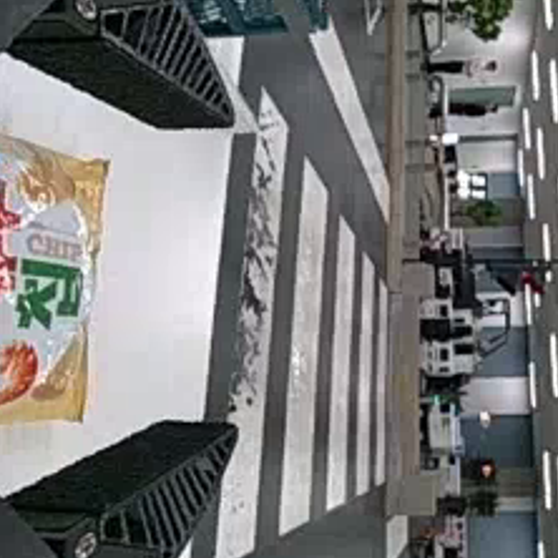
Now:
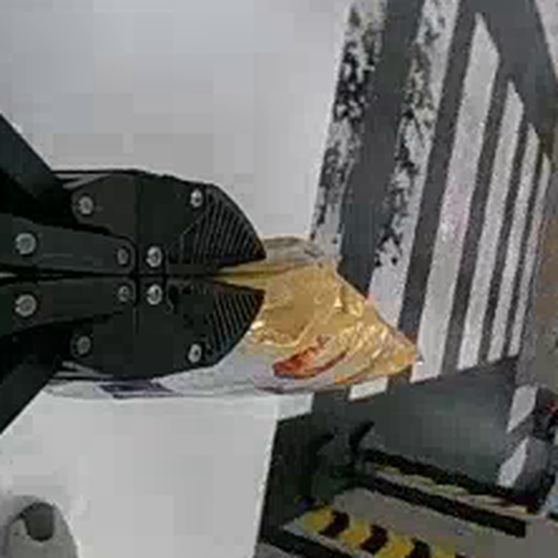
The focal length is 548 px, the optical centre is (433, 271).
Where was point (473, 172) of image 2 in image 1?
[318, 301]
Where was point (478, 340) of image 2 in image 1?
[344, 474]
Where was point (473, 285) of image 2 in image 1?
[331, 416]
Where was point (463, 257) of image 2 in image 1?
[318, 388]
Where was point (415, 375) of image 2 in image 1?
[284, 525]
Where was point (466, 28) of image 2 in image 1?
[295, 170]
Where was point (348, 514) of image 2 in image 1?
out of view
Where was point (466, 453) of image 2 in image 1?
out of view
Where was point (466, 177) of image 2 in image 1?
[311, 307]
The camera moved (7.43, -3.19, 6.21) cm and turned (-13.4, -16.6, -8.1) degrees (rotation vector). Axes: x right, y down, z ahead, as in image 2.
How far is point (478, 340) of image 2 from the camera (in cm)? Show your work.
In image 1: (344, 474)
Lens distortion: small
Without the rotation = (344, 474) rotated by (13.4, 16.6, 8.1) degrees = (487, 333)
Shift in x = 487 - 478 = 9 px, too small to triangulate
Depth by eye: about 454.8 cm
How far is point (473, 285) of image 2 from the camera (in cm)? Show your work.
In image 1: (331, 416)
Lens distortion: small
Without the rotation = (331, 416) rotated by (13.4, 16.6, 8.1) degrees = (482, 279)
Shift in x = 482 - 473 = 9 px, too small to triangulate
Depth by eye: about 411.5 cm
